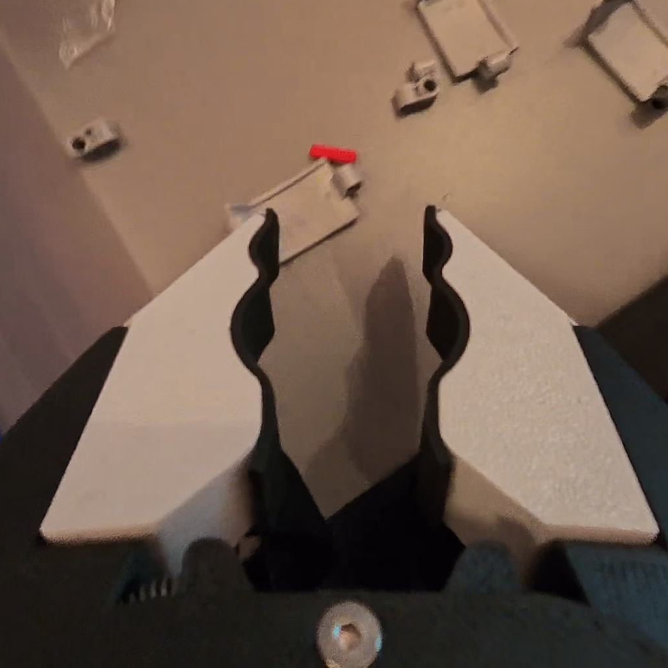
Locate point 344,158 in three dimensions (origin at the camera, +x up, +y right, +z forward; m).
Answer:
(0.061, 0.004, 0.175)

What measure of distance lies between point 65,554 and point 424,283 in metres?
0.14

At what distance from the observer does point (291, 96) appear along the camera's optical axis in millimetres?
179

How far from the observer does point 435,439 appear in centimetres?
7.5

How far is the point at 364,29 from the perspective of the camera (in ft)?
0.58

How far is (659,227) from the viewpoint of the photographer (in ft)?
0.57

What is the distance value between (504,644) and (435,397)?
0.113 feet

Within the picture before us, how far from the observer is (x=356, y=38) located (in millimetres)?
177

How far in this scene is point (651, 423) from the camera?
75 millimetres

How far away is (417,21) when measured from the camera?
0.577ft

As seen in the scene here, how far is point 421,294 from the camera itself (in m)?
0.18

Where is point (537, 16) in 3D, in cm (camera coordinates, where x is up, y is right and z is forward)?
(11.5, 7.4, 17.4)

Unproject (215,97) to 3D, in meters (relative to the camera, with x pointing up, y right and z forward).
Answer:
(0.085, -0.042, 0.180)

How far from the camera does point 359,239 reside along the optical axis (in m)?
0.18
